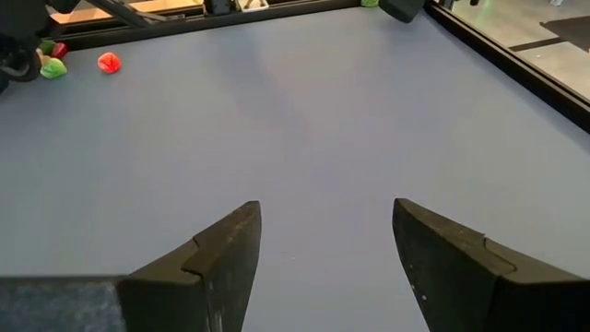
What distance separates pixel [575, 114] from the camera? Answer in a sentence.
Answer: The picture puts pixel [575, 114] at a depth of 341 mm.
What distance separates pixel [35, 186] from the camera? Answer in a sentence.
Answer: The picture puts pixel [35, 186] at a depth of 311 mm.
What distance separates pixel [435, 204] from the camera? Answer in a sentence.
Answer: The picture puts pixel [435, 204] at a depth of 279 mm.
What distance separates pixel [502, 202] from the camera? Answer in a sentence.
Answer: The picture puts pixel [502, 202] at a depth of 278 mm.
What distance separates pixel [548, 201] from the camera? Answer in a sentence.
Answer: The picture puts pixel [548, 201] at a depth of 277 mm.
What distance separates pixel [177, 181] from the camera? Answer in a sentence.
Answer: The picture puts pixel [177, 181] at a depth of 308 mm.
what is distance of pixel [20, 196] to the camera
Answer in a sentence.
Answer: The estimated depth of pixel [20, 196] from the camera is 302 mm.
